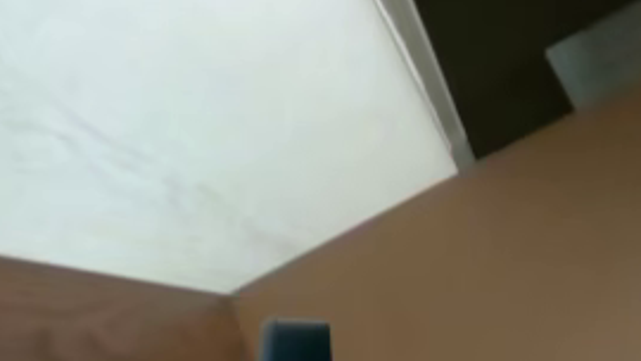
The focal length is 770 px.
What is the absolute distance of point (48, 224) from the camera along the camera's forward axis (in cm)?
60.9

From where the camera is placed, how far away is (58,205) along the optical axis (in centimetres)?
58.4

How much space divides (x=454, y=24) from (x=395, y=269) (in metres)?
0.304

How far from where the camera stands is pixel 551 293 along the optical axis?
913 millimetres

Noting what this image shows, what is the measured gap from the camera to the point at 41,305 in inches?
25.07

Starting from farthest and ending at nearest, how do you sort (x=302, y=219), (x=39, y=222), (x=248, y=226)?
(x=302, y=219) > (x=248, y=226) > (x=39, y=222)

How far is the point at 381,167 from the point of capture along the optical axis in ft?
2.767

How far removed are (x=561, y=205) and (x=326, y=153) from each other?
13.66 inches

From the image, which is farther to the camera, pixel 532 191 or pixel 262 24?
pixel 532 191

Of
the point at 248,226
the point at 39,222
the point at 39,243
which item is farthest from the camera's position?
the point at 248,226

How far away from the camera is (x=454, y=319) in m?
0.944

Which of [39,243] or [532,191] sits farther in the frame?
[532,191]

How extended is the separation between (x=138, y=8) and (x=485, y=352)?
65.8cm

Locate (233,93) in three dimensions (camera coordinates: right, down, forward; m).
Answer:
(-0.061, -0.060, 0.550)

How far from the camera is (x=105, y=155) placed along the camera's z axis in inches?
21.54

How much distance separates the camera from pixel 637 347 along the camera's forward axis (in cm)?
87.0

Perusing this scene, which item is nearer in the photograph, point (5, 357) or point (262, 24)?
point (262, 24)

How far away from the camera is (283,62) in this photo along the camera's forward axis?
1.769 ft

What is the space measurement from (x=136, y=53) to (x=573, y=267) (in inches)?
25.01

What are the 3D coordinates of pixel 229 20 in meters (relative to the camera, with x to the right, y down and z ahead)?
(-0.054, -0.093, 0.465)

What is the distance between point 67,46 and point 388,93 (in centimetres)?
32.2

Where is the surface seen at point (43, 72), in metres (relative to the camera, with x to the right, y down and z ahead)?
(-0.153, -0.059, 0.427)

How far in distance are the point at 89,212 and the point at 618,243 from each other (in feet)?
1.974
